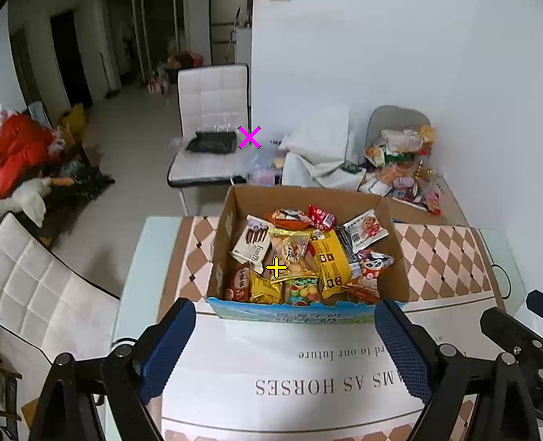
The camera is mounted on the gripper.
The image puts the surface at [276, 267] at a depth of 43.2 centimeters.
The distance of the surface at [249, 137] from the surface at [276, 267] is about 98.1 centimeters.
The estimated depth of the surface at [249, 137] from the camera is 124.7 centimeters.
